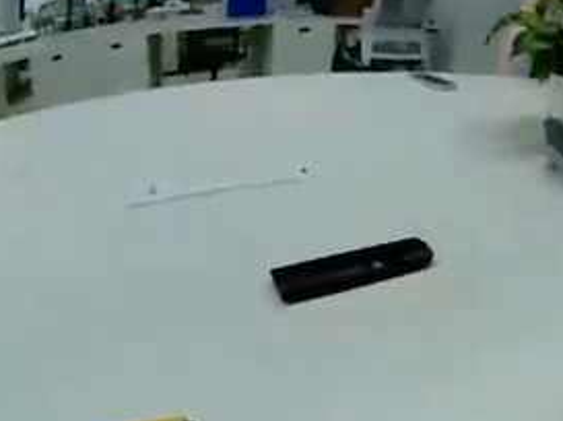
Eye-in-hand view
<question>what depth is the broad white bench at column 442, row 384 at
A) 27.3 centimetres
B) 12.6 centimetres</question>
<answer>A)</answer>
<question>what depth is the spot at column 475, row 225 at
A) 44.6 centimetres
B) 67.7 centimetres</question>
<answer>A)</answer>
<question>what depth is the spot at column 425, row 126 at
A) 323.7 centimetres
B) 73.2 centimetres
C) 680.7 centimetres
D) 153.9 centimetres</question>
<answer>B)</answer>
<question>what depth is the spot at column 359, row 139 at
A) 67.6 centimetres
B) 125.3 centimetres</question>
<answer>A)</answer>
<question>what depth is the spot at column 110, row 79 at
A) 231.8 centimetres
B) 111.4 centimetres</question>
<answer>A)</answer>
<question>what depth is the spot at column 363, row 343 at
A) 16.8 centimetres
B) 31.6 centimetres</question>
<answer>B)</answer>
<question>Of the spot at column 361, row 29 and the spot at column 559, row 91, which one is farther from the camera?
A) the spot at column 361, row 29
B) the spot at column 559, row 91</question>
<answer>A)</answer>
